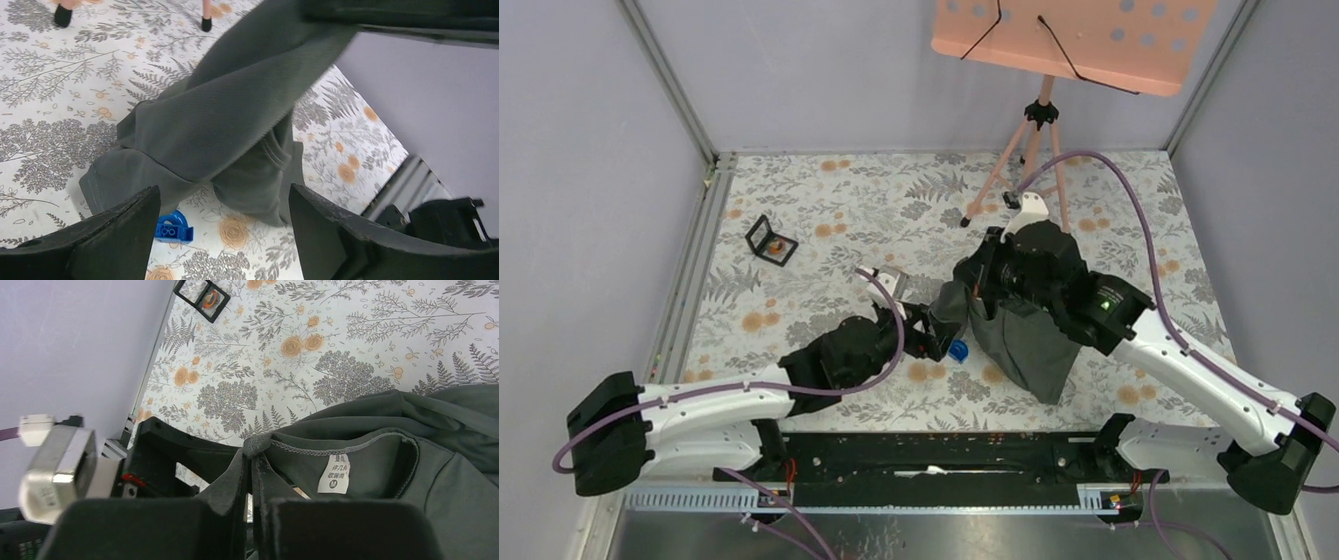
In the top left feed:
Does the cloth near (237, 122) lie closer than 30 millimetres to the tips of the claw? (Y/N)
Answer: N
